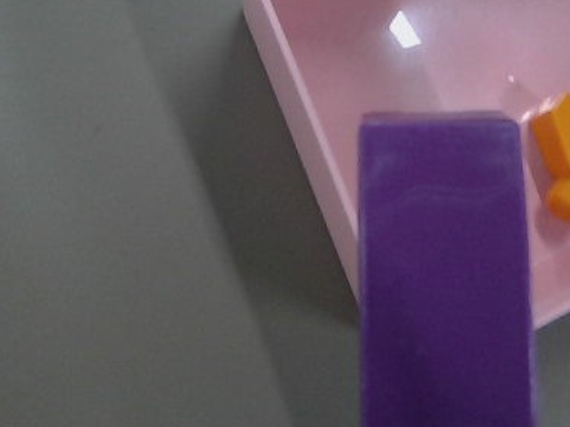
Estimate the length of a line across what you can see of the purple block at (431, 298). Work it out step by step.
Actual size ≈ 3.0 cm
Opposite edges: (362, 299), (529, 298)
Apparent size = √((529 - 362)² + (299 - 298)²) = 167 px
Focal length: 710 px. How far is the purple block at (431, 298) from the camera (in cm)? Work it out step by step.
Depth = focal length × actual size / apparent size = 710 × 3.0 / 167 = 12.8 cm
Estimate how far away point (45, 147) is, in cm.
39.2
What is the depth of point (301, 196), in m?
0.413
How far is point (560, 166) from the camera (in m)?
0.447
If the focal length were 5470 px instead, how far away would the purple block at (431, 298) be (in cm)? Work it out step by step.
Depth = focal length × actual size / apparent size = 5470 × 3.0 / 167 = 98.3 cm
